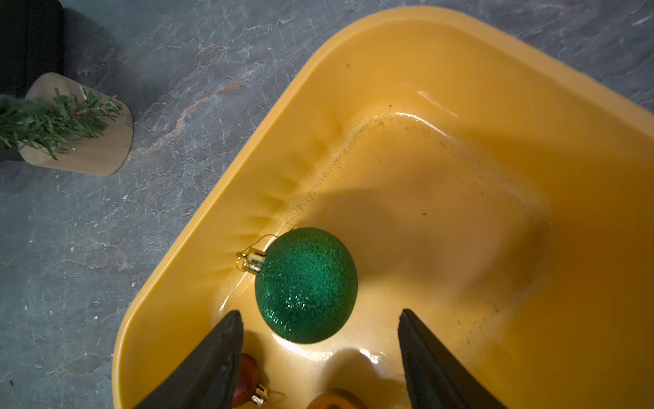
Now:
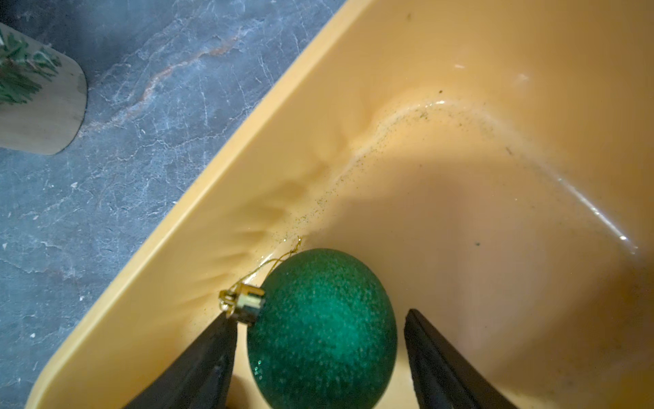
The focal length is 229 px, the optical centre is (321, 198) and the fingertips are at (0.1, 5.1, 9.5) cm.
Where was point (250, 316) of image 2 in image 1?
[256, 266]
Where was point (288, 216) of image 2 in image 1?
[286, 206]
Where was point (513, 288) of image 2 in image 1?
[451, 243]
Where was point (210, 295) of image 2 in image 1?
[232, 269]
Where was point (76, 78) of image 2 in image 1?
[125, 116]
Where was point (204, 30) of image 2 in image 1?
[219, 73]
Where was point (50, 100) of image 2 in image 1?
[110, 134]
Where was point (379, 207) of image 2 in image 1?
[353, 193]
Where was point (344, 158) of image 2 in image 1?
[325, 160]
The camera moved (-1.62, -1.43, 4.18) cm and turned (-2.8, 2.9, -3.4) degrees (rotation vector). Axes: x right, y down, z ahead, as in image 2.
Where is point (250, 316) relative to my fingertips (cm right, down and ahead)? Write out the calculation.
Match in image 1: (256, 266)
Lens distortion: small
Corrected for the turn = (256, 266) rotated by (2.8, -2.9, 3.4) degrees = (241, 251)
Shift in y = 251 - 316 = -65 px
Pixels from centre = 251 - 198 = 53 px
Depth = (focal length * move down - pixels from centre * move ahead) / shift = (229 * (-1.43) - 53 * 4.18) / (-65) = (-327.47 - 221.54) / (-65) = -549.01 / (-65) = 8.4 cm
Right of the camera ~ -2.7 cm
Down from the camera ~ 4.1 cm
Offset = (right, down, depth) - fingertips = (-2.7, 4.1, 8.4) - (0.1, 5.1, 9.5) = (-2.8, -1.0, -1.1) cm
Between the fingers? maybe
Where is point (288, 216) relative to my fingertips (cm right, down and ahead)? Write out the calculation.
Match in image 1: (286, 206)
Lens distortion: small
Corrected for the turn = (286, 206) rotated by (2.8, -2.9, 3.4) degrees = (274, 192)
Shift in y = 192 - 216 = -24 px
Pixels from centre = 192 - 198 = -6 px
Depth = (focal length * move down - pixels from centre * move ahead) / shift = (229 * (-1.43) - (-6) * 4.18) / (-24) = (-327.47 - (-25.08)) / (-24) = -302.39 / (-24) = 12.6 cm
Right of the camera = (x - centre x) * depth / focal length = (288 - 321) * 12.6 / 229 = -1.8 cm
Down from the camera = (y - centre y) * depth / focal length = (216 - 198) * 12.6 / 229 = 1.0 cm
Offset = (right, down, depth) - fingertips = (-1.8, 1.0, 12.6) - (0.1, 5.1, 9.5) = (-1.9, -4.1, 3.1) cm
Between the fingers? no
